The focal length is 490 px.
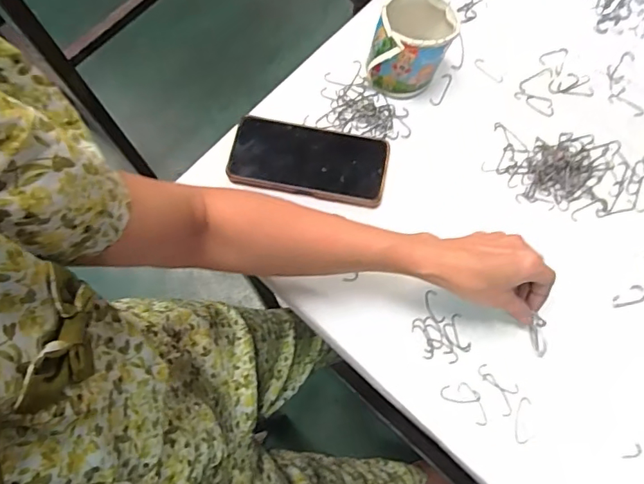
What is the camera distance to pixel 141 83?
159.5cm

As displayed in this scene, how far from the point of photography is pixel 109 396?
32.4 centimetres

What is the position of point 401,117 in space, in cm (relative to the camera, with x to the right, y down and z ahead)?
(9.1, -14.2, 55.8)

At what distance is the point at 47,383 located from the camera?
26.7 centimetres

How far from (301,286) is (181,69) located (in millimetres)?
1343

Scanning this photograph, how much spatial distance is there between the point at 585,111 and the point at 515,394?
0.33 meters

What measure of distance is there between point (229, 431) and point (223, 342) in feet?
0.35

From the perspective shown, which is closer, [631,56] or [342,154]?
[342,154]

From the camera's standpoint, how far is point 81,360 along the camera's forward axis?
286mm

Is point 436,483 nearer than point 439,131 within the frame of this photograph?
No

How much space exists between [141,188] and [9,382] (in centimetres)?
15.2

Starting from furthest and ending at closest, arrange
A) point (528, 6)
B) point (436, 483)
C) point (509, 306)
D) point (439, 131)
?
point (436, 483), point (528, 6), point (439, 131), point (509, 306)

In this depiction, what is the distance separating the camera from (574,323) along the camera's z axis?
0.49 m

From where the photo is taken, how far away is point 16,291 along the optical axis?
9.74 inches

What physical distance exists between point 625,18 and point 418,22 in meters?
0.28

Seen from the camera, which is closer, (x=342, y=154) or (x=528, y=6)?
(x=342, y=154)

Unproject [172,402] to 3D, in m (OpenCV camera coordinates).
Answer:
(-0.138, 0.148, 0.450)

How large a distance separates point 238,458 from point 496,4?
622 millimetres

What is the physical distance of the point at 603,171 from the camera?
0.54 metres

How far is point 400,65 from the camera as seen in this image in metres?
0.53

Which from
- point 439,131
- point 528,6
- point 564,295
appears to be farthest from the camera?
point 528,6

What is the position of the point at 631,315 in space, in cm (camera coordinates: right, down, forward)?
(30.9, 7.3, 48.7)

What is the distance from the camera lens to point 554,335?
18.88 inches
